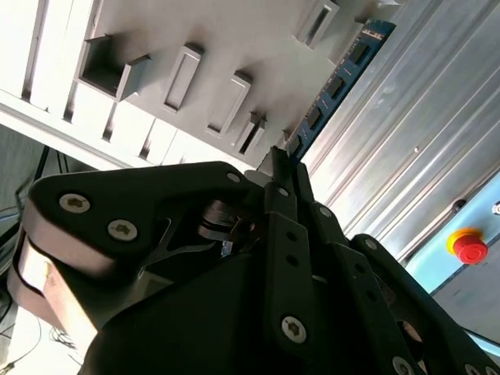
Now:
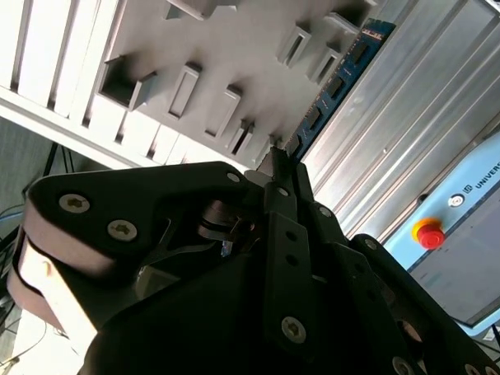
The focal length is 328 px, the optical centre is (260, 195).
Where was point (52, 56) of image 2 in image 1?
[24, 36]
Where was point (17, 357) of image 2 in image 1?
[12, 363]
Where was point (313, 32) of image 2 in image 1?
[341, 3]
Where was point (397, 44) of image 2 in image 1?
[439, 20]
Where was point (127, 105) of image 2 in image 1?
[114, 94]
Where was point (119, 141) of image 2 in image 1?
[107, 138]
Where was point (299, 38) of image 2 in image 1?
[323, 11]
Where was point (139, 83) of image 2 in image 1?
[128, 67]
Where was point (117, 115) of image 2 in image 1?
[104, 108]
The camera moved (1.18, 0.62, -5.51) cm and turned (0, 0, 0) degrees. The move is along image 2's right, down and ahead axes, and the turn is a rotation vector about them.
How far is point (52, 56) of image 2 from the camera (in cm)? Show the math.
In image 1: (24, 36)
Lens distortion: small
Without the rotation = (24, 36) rotated by (0, 0, 0) degrees = (24, 36)
Shift in x = 24 − 52 = -28 px
Pixels from centre = 24 − 260 = -236 px
Depth = (focal length × move right − pixels from centre × move ahead) ÷ shift = (328 × 1.18 − (-236) × (-5.51)) ÷ (-28) = (387.04 − 1300.36) ÷ (-28) = -913.32 ÷ (-28) = 32.6 cm
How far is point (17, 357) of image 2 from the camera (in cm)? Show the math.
In image 1: (12, 363)
Lens distortion: small
Without the rotation = (12, 363) rotated by (0, 0, 0) degrees = (12, 363)
Shift in y = 363 − 357 = 6 px, too small to triangulate
Estimated depth ≈ 184.9 cm
